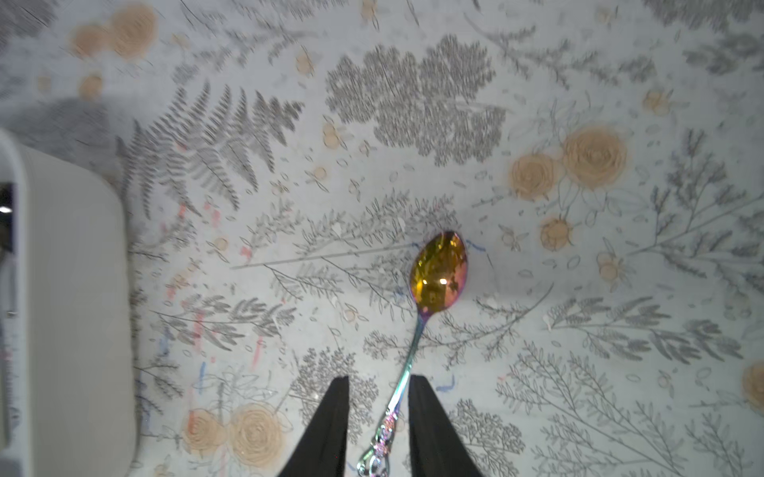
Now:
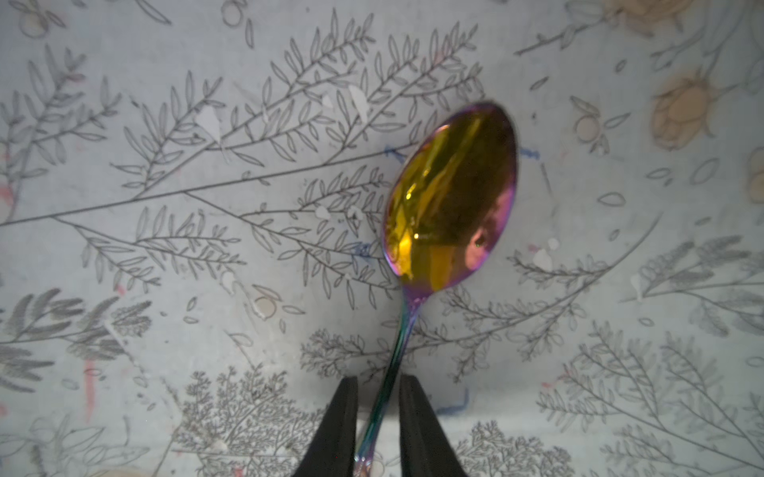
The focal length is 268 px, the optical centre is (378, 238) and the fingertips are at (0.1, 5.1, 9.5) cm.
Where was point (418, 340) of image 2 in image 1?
[425, 342]
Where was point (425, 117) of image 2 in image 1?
[431, 231]
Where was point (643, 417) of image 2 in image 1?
[565, 409]
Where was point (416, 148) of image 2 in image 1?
[425, 244]
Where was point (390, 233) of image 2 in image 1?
[412, 282]
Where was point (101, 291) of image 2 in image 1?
[275, 301]
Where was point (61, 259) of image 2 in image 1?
[262, 284]
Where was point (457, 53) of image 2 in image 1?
[444, 205]
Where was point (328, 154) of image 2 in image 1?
[386, 244]
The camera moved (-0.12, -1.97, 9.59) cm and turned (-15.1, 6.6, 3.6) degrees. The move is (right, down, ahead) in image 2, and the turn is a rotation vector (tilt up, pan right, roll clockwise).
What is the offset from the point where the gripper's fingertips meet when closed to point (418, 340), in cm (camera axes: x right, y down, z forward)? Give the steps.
In image 1: (425, 342)
Lens distortion: small
Without the rotation = (425, 342) rotated by (15.1, -6.6, -3.6) degrees = (395, 264)
Shift in y = 264 - 340 = -76 px
Pixels from centre = 264 - 238 = 26 px
Depth = (focal length * move down - pixels from centre * move ahead) / shift = (268 * (-1.97) - 26 * 9.59) / (-76) = (-527.96 - 249.34) / (-76) = -777.3 / (-76) = 10.2 cm
Right of the camera ~ 1.5 cm
Down from the camera ~ 3.6 cm
From the fingertips = (right, down, depth) - fingertips = (1.5, 3.6, 10.2) - (0.1, 5.1, 9.5) = (1.4, -1.5, 0.7) cm
Between the fingers? maybe
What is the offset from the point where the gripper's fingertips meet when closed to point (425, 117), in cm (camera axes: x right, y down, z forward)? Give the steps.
In image 1: (431, 231)
Lens distortion: small, but non-square pixels can throw off triangulation
Depth by eye ~ 8.2 cm
Right of the camera ~ 1.5 cm
Down from the camera ~ -3.4 cm
From the fingertips = (right, down, depth) - fingertips = (1.5, -3.4, 8.2) - (0.1, 5.1, 9.5) = (1.4, -8.5, -1.3) cm
Between the fingers? no
